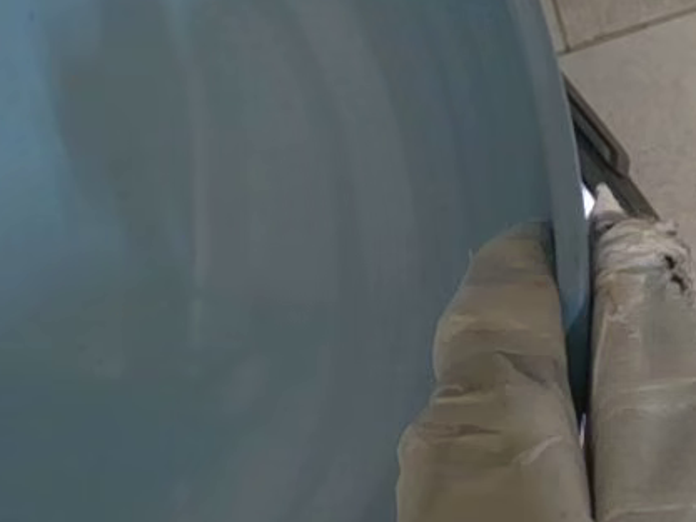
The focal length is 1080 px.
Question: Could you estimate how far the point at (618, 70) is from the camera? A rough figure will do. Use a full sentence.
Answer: The z-distance from the camera to the point at (618, 70) is 0.61 meters.

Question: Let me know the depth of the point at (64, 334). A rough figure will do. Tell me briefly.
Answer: The depth at the point at (64, 334) is 0.19 meters.

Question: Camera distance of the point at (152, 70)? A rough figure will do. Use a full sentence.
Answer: The distance between the lens and the point at (152, 70) is 0.17 meters.

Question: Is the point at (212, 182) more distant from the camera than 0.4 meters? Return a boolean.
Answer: false

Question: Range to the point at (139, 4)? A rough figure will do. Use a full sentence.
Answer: The z-distance from the camera to the point at (139, 4) is 0.17 meters.

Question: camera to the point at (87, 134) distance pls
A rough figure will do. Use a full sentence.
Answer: Looking through the camera, the point at (87, 134) is about 0.18 meters away.

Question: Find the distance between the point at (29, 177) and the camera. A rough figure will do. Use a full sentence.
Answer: From the viewpoint of this photo, the point at (29, 177) is 0.18 meters away.

